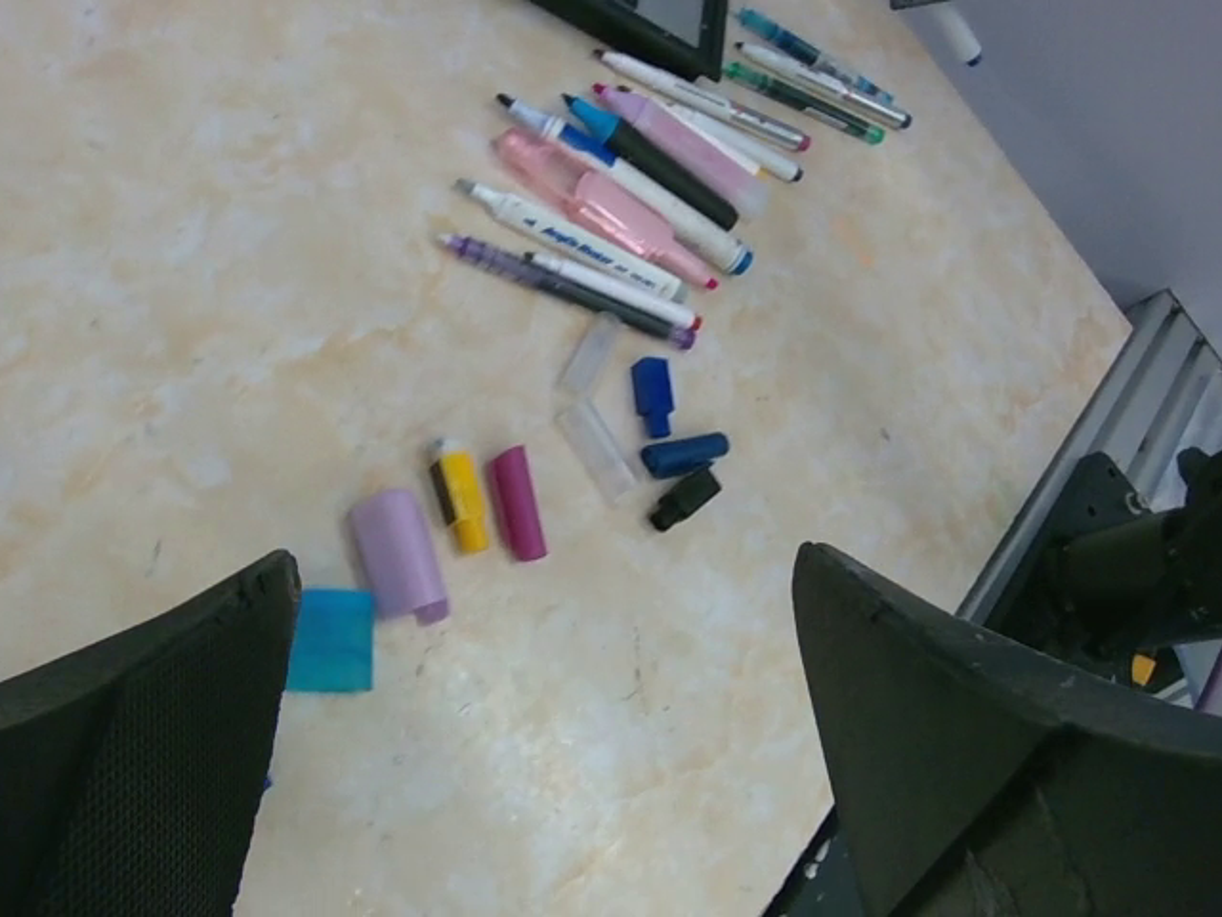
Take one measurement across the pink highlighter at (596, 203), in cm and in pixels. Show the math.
True span: about 11.8 cm
Edges: (500, 136), (715, 286)
Span in the image = sqrt((715 - 500)^2 + (286 - 136)^2) = 262 px
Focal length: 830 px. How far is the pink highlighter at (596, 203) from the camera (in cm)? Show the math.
Depth = focal length * true span / span in the image = 830 * 11.8 / 262 = 37.4 cm
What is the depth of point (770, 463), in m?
0.374
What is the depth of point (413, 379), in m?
0.307
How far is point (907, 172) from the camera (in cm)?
50.6
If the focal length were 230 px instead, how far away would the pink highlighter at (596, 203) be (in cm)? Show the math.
Depth = focal length * true span / span in the image = 230 * 11.8 / 262 = 10.4 cm
